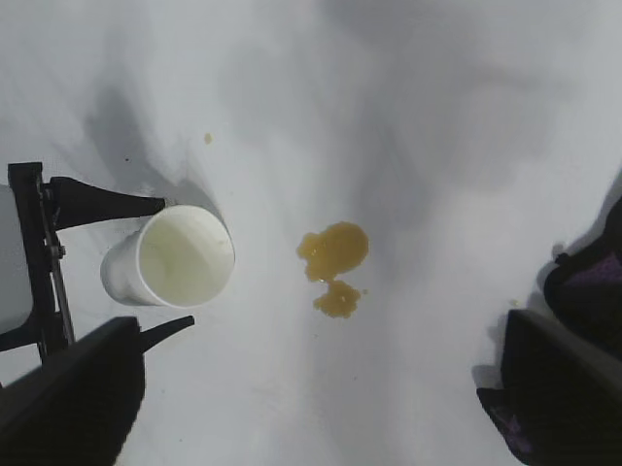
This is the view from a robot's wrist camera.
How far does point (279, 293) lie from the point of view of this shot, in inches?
13.4 in
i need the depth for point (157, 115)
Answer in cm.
38.1 cm
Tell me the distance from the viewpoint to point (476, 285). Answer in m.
0.267 m
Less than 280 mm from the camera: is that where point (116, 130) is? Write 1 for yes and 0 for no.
0
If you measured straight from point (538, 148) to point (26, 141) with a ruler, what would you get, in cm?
44.8 cm
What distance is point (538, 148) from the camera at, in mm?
243 mm
